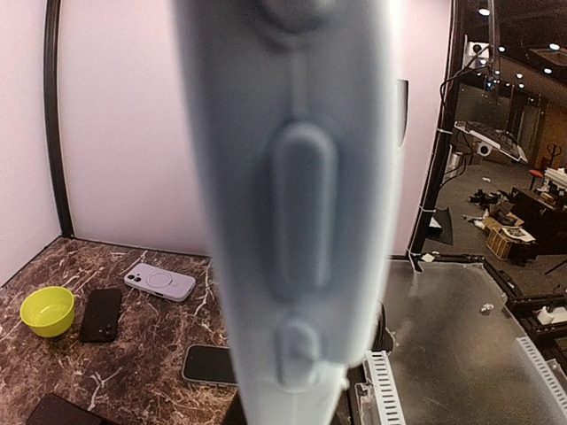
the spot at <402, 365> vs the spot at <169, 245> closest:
the spot at <402, 365>
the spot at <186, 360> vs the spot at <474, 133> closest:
the spot at <186, 360>
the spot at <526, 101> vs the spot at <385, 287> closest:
the spot at <385, 287>
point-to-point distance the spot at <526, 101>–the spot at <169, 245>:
577 cm
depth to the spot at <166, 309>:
54 cm
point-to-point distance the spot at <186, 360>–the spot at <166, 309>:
14 cm
